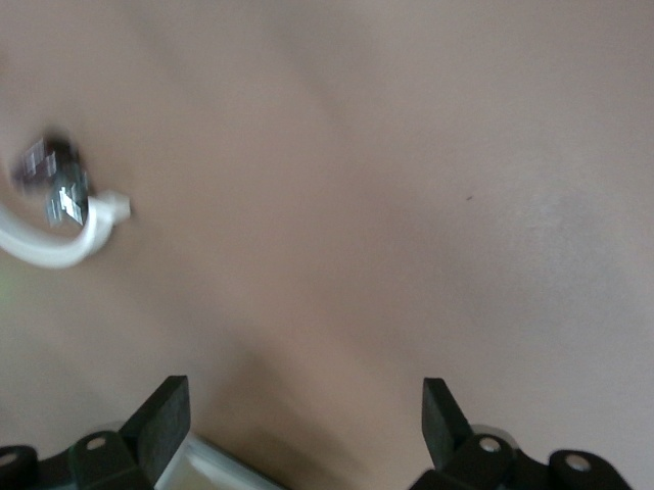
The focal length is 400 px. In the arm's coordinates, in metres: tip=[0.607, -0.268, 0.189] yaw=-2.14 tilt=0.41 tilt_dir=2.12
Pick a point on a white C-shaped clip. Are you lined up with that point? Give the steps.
White C-shaped clip: pixel (42, 249)
Spot straight below the gripper: (359, 224)
Error right in the picture ≈ -0.330 m
Error up in the picture ≈ -0.047 m
Picture right, in the arm's axes = (cos(yaw), sin(yaw)) = (cos(-2.14), sin(-2.14)) = (-0.539, -0.842)
Picture up, in the arm's axes = (-sin(yaw), cos(yaw)) = (0.842, -0.539)
Move = error right * picture right + error up * picture up = -0.330 * (-0.539, -0.842) + (-0.047) * (0.842, -0.539) = (0.138, 0.303) m
New position = tip + move = (0.607, -0.268) + (0.138, 0.303) = (0.745, 0.035) m
Length of the move = sqrt(0.138^2 + 0.303^2) = 0.333 m
Lined up (within 0.02 m)? 0.333 >= 0.02, so no
